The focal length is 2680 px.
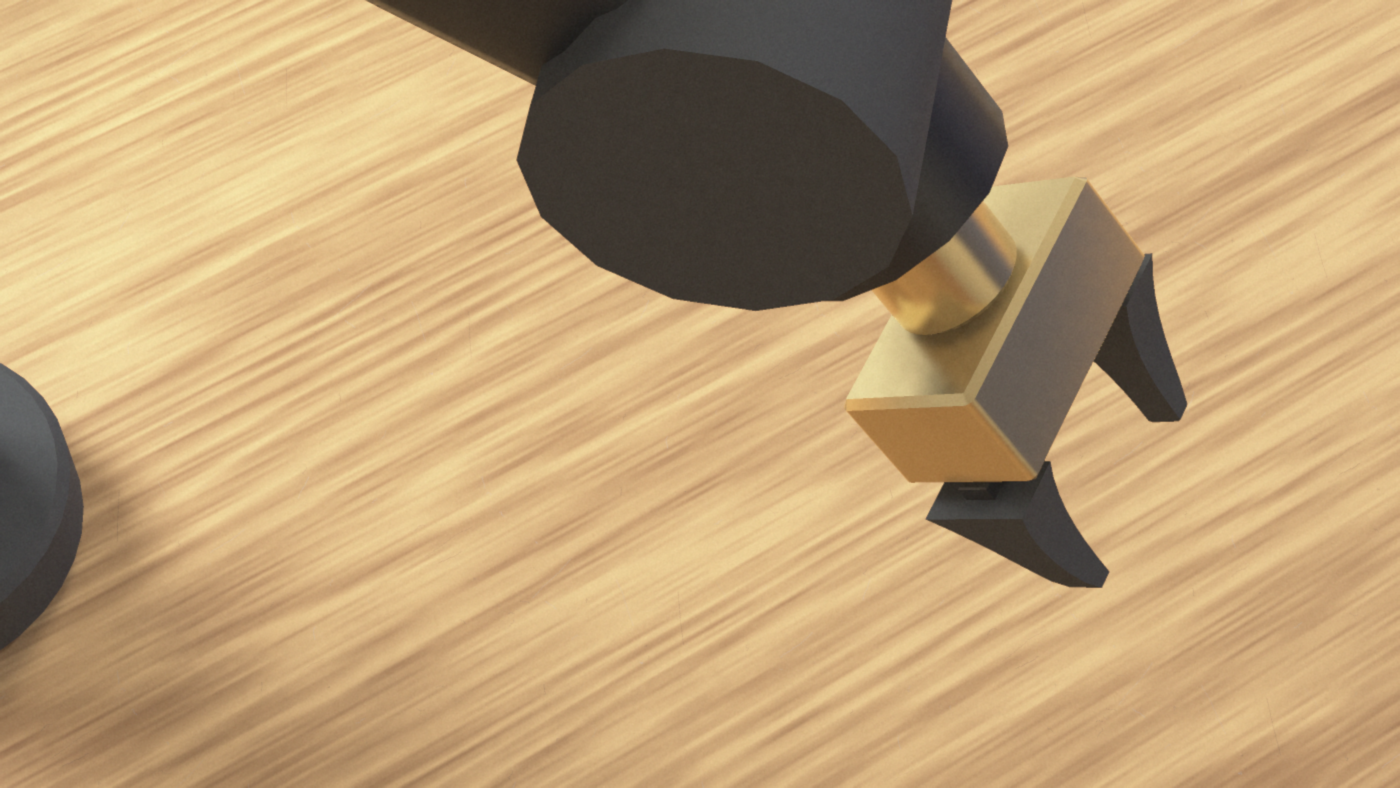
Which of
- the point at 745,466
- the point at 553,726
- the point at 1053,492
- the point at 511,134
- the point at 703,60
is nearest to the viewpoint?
the point at 703,60

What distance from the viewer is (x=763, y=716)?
99.6 centimetres

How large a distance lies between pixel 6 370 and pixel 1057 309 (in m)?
0.452

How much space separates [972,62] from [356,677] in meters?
0.395

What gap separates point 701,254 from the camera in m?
0.742

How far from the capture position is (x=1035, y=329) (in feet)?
2.588

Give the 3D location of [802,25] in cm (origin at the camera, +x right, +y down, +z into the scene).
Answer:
(2.6, -9.4, 68.5)

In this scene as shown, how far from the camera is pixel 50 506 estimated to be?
100.8cm

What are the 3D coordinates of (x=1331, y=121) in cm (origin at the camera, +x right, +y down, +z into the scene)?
(27.3, -11.8, 116.0)

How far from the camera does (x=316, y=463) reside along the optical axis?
3.478 feet

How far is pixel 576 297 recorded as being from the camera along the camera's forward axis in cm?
110.7

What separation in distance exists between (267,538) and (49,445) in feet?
0.295

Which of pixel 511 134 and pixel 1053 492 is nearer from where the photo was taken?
pixel 1053 492

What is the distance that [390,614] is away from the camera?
1021 millimetres

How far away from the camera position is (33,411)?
1.032 meters

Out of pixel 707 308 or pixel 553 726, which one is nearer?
pixel 553 726

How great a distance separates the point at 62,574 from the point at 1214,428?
45.4cm

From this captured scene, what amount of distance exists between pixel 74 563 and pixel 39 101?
23.9 cm

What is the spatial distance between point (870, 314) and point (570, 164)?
39.6 cm

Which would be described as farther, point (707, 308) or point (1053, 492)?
point (707, 308)

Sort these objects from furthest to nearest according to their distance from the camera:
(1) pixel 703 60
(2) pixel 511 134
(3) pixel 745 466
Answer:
(2) pixel 511 134 > (3) pixel 745 466 > (1) pixel 703 60

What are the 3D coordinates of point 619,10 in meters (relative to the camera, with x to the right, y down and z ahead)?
(-0.021, -0.099, 0.693)

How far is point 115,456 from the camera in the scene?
1.062 meters
